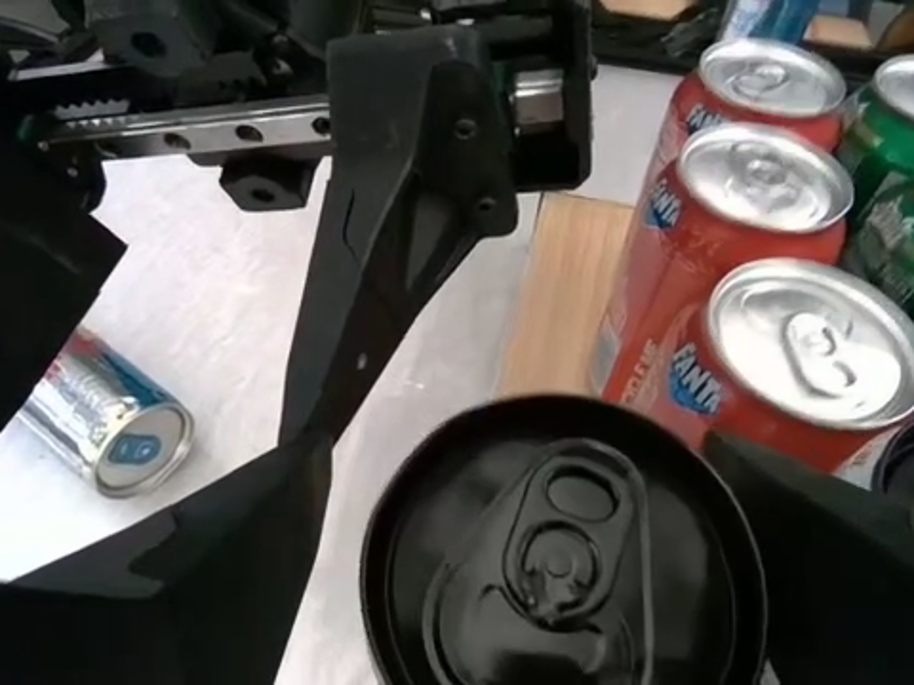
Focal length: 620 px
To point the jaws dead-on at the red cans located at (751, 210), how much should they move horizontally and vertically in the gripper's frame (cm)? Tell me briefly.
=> Shift 8.2 cm to the right and 3.1 cm up.
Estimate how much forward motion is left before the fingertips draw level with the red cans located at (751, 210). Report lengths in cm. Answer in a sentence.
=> The approach depth from the fingertips to the red cans located at (751, 210) is about 9.7 cm.
